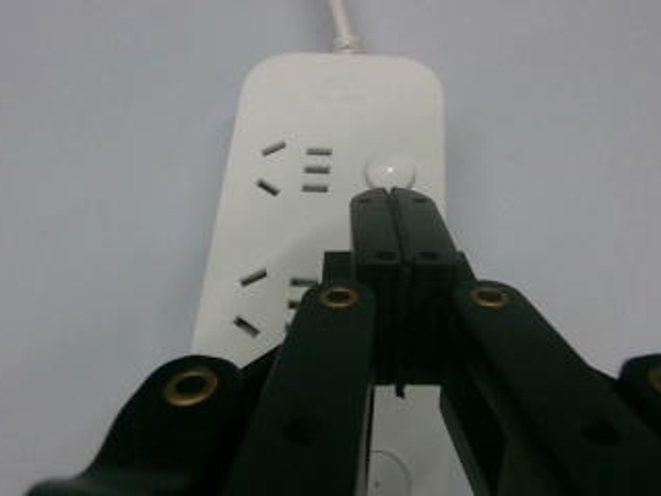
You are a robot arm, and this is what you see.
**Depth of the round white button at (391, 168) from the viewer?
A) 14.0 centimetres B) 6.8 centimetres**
A

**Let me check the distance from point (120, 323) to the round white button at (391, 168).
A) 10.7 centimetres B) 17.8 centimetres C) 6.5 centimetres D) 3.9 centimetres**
A

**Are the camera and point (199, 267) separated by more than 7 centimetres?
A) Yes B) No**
A

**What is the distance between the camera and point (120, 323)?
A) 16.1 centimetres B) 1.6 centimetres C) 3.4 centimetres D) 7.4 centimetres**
A

